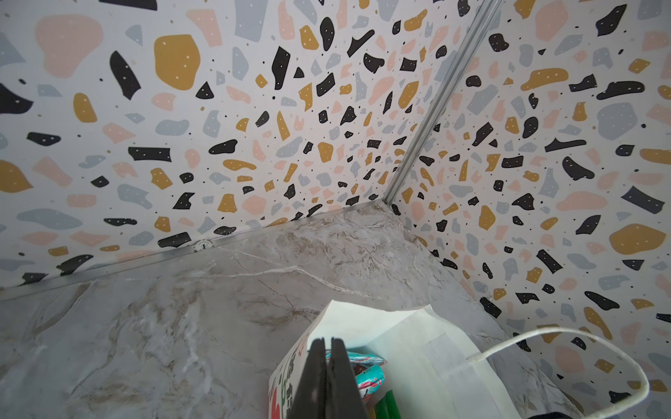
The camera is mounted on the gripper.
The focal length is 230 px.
**At what distance from the camera does point (x=63, y=211) appear? Use millimeters. No need to be exact.**
Estimated at 351 millimetres.

**Is point (x=137, y=38) nearer to the camera than point (x=367, y=148), or the other way round?**
Pretty sure it's point (x=137, y=38).

**Is point (x=236, y=37) in front of point (x=497, y=308), as seen from the camera?**
Yes

